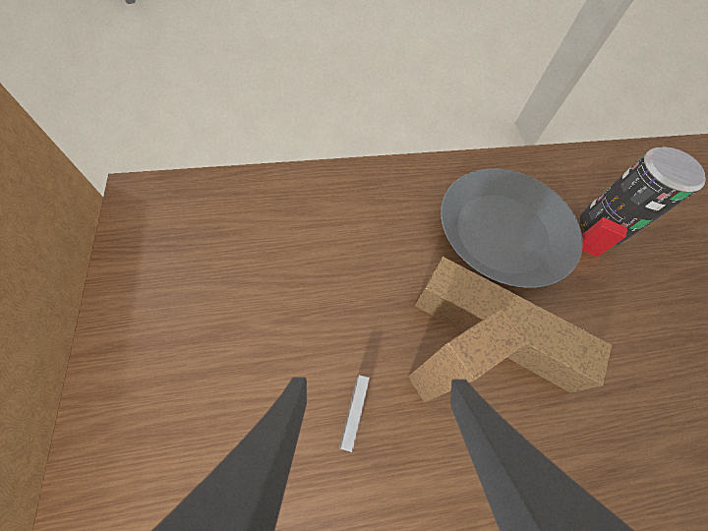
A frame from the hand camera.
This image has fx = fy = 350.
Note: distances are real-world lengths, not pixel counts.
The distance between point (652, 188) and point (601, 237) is 3.0 inches.
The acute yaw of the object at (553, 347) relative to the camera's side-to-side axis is 31°.
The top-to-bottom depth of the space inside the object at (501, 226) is 0.9 inches.
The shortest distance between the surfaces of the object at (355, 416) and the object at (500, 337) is 1.9 inches.
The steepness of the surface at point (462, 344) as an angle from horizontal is 0°.
